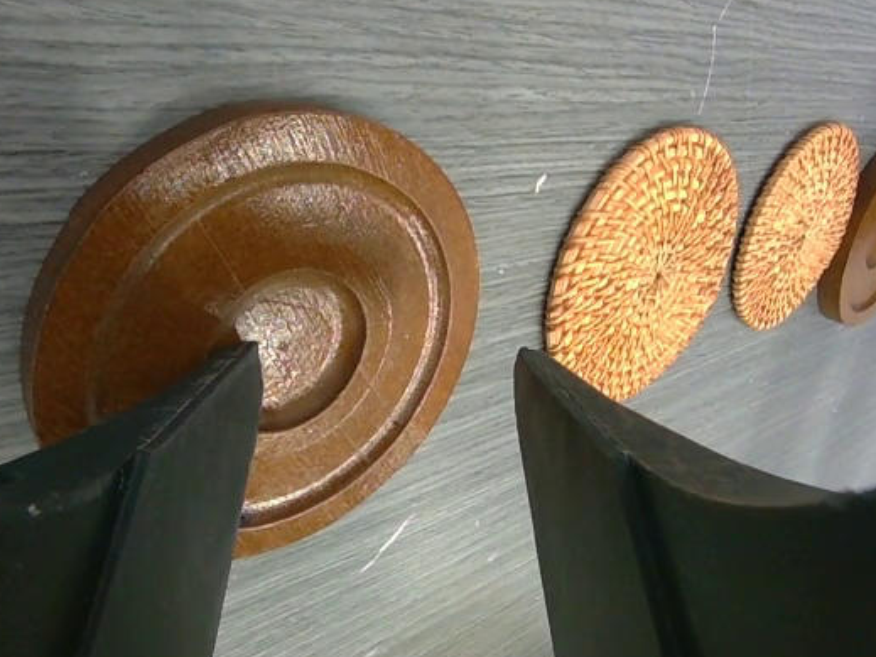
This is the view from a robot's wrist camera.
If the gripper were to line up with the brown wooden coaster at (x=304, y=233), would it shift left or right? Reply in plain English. To reach the brown wooden coaster at (x=304, y=233), the hand has to go left.
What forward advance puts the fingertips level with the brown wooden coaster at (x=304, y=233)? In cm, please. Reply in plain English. Along the gripper's pointing direction, the brown wooden coaster at (x=304, y=233) lies ahead of the fingertips by 1.5 cm.
